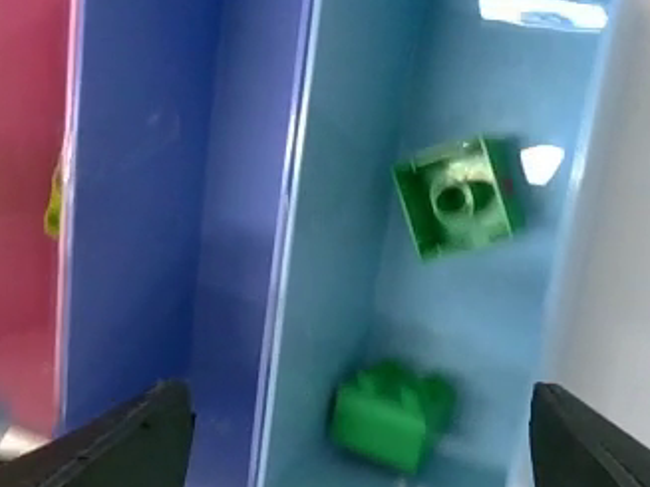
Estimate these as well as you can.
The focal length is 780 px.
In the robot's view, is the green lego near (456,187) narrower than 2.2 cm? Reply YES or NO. NO
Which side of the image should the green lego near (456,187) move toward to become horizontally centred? left
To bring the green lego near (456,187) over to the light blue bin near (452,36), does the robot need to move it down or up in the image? up
